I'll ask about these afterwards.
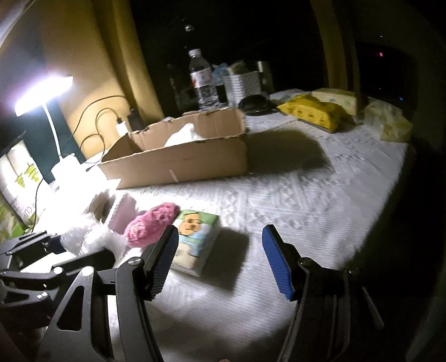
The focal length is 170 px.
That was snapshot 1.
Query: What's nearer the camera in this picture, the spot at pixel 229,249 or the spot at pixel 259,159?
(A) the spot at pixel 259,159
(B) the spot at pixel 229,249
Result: (B)
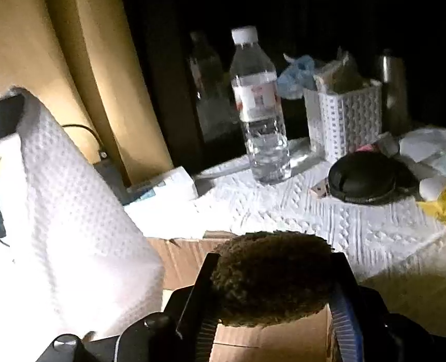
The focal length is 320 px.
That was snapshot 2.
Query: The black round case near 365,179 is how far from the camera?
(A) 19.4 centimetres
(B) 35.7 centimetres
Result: (B)
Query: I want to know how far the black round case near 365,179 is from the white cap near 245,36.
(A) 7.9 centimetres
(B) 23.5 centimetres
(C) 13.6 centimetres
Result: (B)
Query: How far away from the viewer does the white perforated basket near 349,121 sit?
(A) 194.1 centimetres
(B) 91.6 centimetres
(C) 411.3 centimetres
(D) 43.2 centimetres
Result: (D)
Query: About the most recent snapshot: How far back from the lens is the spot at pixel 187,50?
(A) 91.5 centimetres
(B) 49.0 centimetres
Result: (B)
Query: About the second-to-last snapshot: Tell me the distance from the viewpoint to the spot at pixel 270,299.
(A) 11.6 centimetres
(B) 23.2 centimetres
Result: (A)
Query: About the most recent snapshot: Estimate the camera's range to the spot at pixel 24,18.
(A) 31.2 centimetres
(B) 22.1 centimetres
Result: (A)
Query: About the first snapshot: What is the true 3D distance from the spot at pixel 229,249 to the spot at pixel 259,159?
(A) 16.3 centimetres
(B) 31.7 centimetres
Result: (A)
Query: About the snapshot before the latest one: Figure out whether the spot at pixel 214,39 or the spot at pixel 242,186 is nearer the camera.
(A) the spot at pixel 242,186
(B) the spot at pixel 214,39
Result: (A)
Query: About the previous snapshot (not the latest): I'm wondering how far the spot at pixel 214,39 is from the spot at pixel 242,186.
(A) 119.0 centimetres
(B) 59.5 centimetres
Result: (B)
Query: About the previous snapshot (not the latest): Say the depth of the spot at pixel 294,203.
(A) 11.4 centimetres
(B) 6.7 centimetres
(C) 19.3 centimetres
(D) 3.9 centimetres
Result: (C)
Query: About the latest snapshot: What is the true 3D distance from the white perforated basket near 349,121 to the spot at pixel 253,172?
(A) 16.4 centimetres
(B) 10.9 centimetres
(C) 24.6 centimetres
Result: (A)
